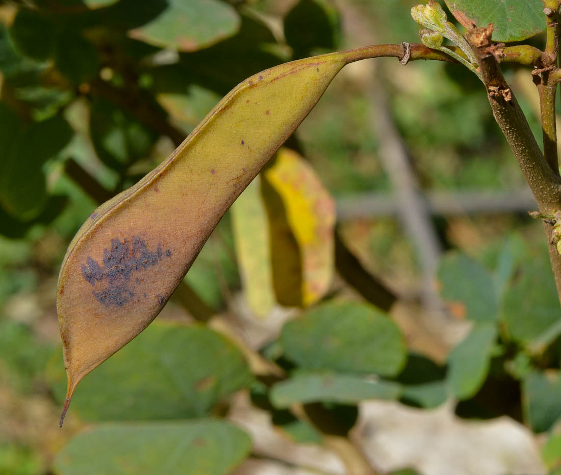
1. Hey, which is nearer the camera, the yellow-brown pod or the green leaf near (158, 375)?
The yellow-brown pod.
2. Tell me how far it is between the yellow-brown pod near (175, 211) and the thin stem near (401, 53).
54 millimeters.
3. What is the longest dimension of the thin stem near (401, 53)?
23 millimeters.
4. how long is the green leaf near (158, 375) actually, not in the image
61 millimeters.
